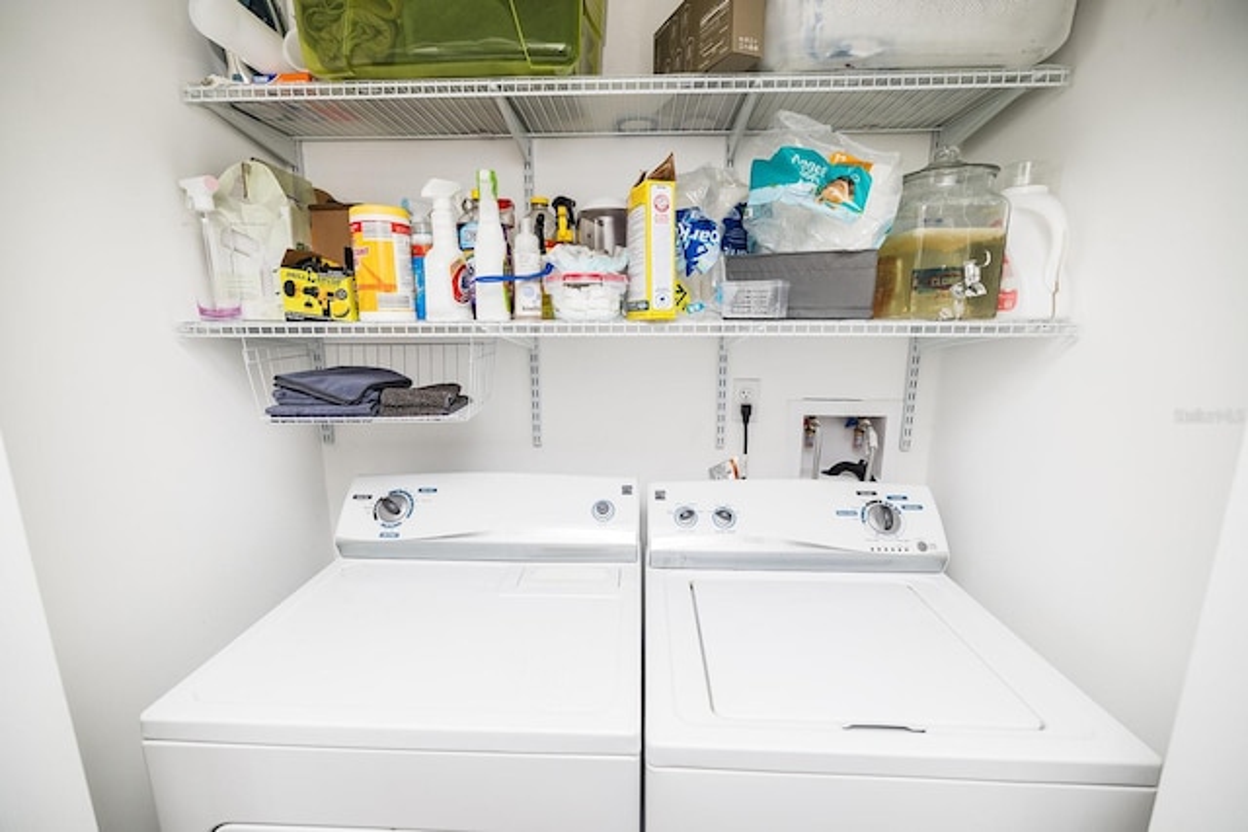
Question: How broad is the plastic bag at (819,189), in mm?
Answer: 272 mm

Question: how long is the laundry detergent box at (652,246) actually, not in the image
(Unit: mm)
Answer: 269 mm

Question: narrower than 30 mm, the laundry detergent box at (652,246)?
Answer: No

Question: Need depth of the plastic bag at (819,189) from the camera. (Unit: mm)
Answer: 1061 mm

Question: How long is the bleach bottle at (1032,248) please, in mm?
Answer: 270 mm

